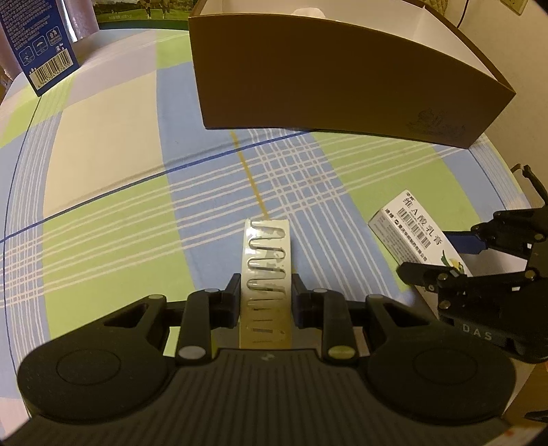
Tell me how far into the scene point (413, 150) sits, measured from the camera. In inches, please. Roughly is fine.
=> It's 10 inches away.
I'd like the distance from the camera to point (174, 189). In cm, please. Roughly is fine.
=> 21 centimetres from the camera.
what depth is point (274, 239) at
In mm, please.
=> Point (274, 239) sits about 153 millimetres away.
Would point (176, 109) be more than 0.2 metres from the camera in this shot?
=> yes
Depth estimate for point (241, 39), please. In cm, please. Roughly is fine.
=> About 15 centimetres.
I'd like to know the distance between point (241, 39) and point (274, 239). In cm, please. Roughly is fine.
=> Just about 14 centimetres.
